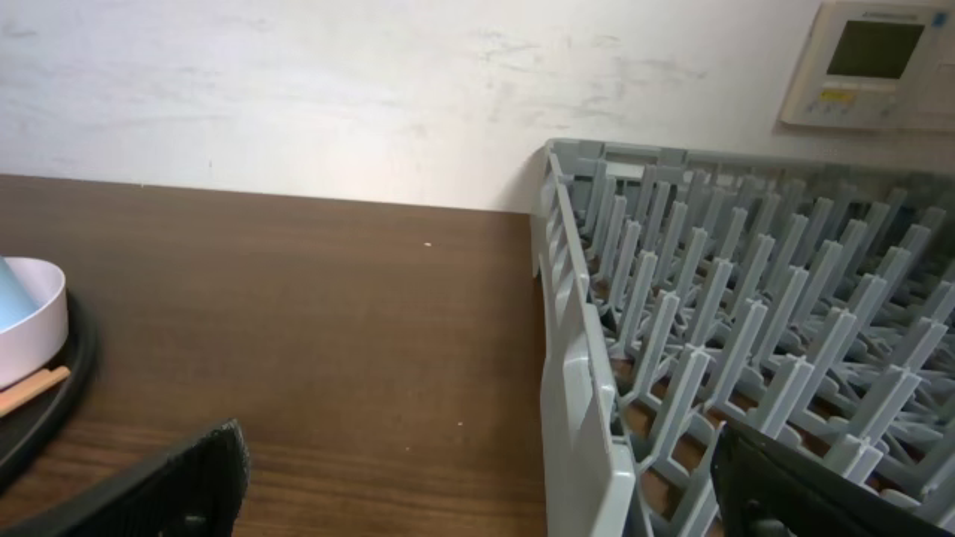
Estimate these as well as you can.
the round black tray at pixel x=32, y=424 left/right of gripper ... left
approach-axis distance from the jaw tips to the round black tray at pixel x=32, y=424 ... 0.150 metres
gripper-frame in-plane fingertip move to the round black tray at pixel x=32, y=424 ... 0.267 metres left, 0.136 metres down
